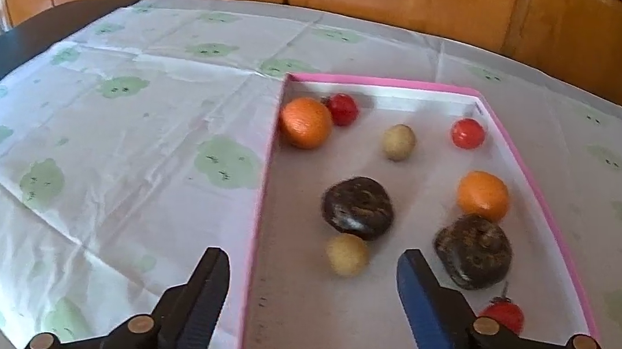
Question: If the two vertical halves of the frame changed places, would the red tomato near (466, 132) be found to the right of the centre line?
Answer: No

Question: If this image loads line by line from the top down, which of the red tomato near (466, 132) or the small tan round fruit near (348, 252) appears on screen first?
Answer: The red tomato

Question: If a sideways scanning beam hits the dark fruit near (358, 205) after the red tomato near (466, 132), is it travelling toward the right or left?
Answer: Left

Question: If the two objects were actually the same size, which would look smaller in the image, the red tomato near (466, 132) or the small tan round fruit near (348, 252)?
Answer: The red tomato

